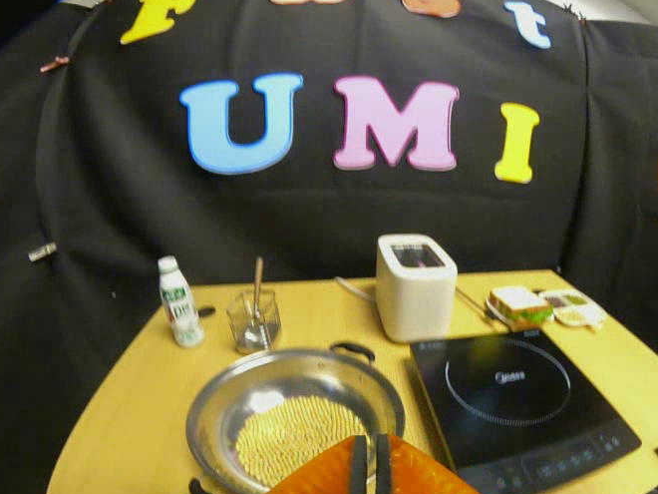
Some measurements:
Compare the depth of the sandwich at <520, 304> and the black induction cooktop at <520, 399>. Which is farther?
=> I think the sandwich.
What is the Euclidean distance between the small bottle at <180, 302> and the white toaster at <416, 284> (cm)?
=> It's about 43.8 centimeters.
If I'm looking through this camera, how far away is the white toaster at <416, 284> (cm)?
=> Approximately 53.0 centimeters.
